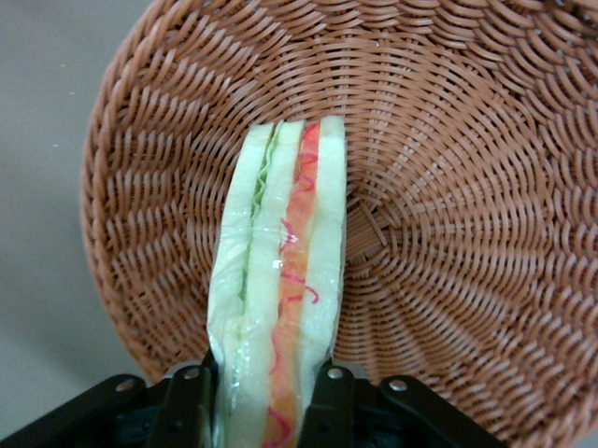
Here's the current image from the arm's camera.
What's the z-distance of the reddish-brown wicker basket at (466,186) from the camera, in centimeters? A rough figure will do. 20 cm
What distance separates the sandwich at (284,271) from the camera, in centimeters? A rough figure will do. 13 cm
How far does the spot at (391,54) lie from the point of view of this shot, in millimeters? 189 mm
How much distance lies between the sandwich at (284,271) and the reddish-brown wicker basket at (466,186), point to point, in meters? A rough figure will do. 0.12 m
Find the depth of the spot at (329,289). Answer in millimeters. 129 mm
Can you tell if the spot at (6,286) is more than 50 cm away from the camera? no
